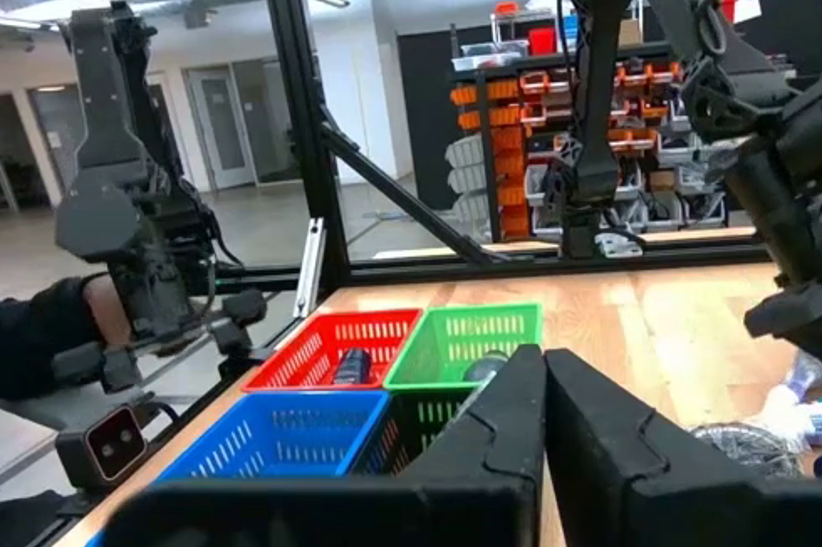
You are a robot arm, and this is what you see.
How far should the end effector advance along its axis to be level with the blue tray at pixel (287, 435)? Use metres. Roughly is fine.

In the gripper's forward direction, the gap from the tips to the blue tray at pixel (287, 435) measures 0.24 metres.

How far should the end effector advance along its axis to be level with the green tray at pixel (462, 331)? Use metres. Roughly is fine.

In the gripper's forward direction, the gap from the tips to the green tray at pixel (462, 331) measures 0.37 metres.

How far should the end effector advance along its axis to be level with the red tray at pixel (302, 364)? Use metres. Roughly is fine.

In the gripper's forward direction, the gap from the tips to the red tray at pixel (302, 364) measures 0.34 metres.

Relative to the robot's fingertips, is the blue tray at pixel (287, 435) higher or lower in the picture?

In the picture, the blue tray at pixel (287, 435) appears lower than the robot's fingertips.

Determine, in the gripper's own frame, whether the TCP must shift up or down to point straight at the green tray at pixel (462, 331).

For pointing at the green tray at pixel (462, 331), the required vertical shift in the gripper frame is down.

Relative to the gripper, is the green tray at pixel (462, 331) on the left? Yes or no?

yes

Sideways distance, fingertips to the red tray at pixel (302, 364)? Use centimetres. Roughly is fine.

Seen from the wrist camera, the red tray at pixel (302, 364) is offset from the fingertips by 18 centimetres to the left.

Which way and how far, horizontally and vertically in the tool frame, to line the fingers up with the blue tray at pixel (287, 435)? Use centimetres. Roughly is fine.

The alignment correction needed for the blue tray at pixel (287, 435) in gripper coordinates is 16 centimetres to the left and 20 centimetres down.

